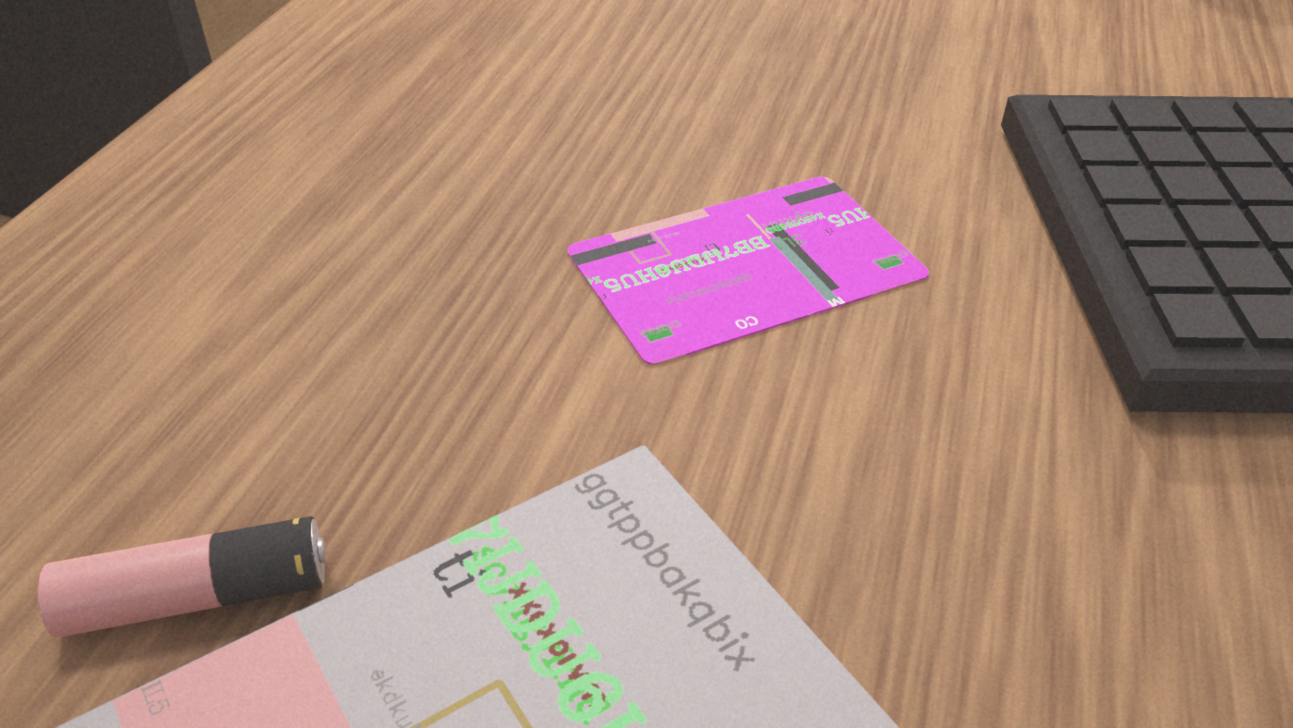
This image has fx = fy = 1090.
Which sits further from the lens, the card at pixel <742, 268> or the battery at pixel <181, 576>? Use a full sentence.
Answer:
Given the battery at pixel <181, 576> and the card at pixel <742, 268>, the farther one from the lens is the card.
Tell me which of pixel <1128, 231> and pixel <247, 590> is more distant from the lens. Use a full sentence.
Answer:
Of the two, pixel <1128, 231> and pixel <247, 590>, the farther is pixel <1128, 231>.
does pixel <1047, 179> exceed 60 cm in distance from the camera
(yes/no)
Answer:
No
